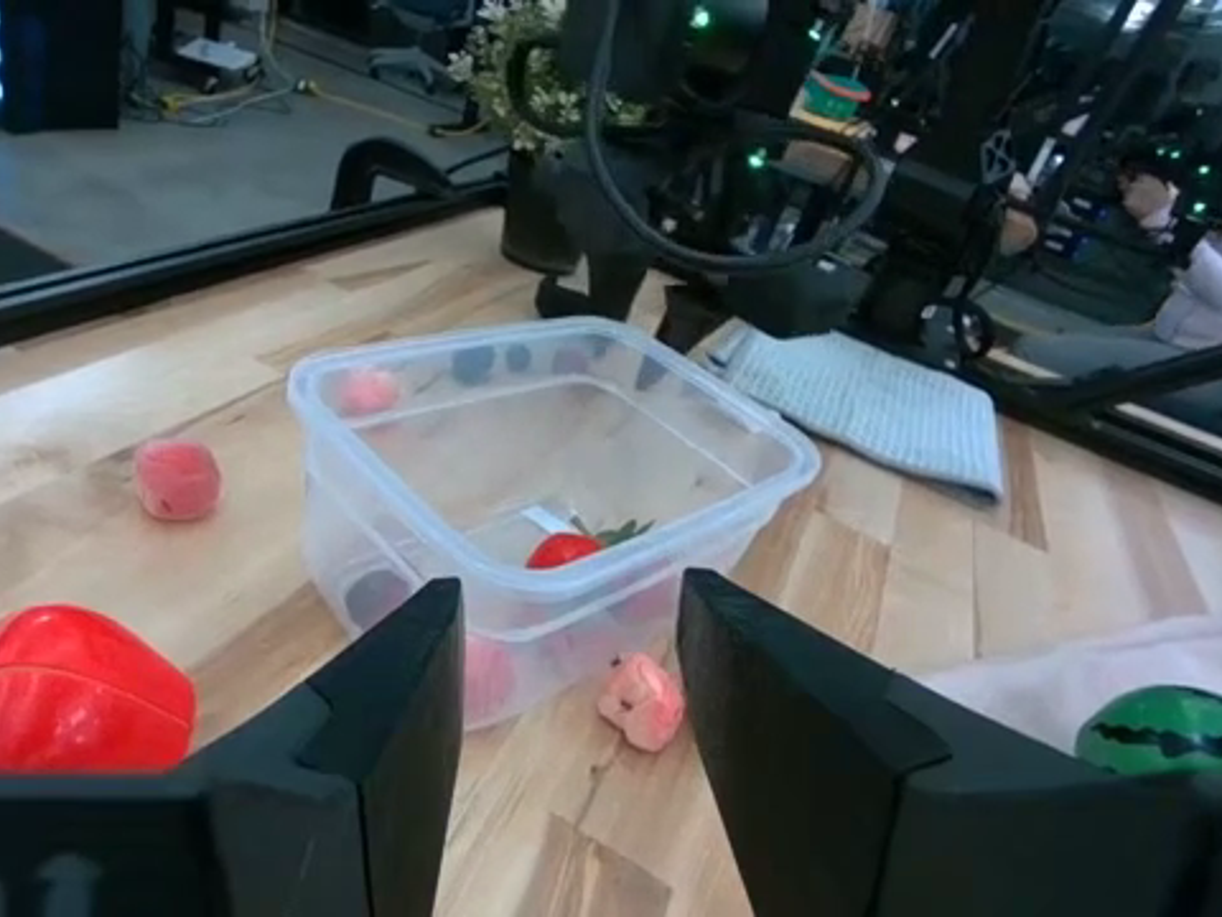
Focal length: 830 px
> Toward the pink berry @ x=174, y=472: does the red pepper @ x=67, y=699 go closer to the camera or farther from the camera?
farther
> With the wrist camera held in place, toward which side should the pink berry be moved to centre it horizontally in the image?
right
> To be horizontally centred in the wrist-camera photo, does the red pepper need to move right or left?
right
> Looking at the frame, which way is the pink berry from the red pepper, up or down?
up
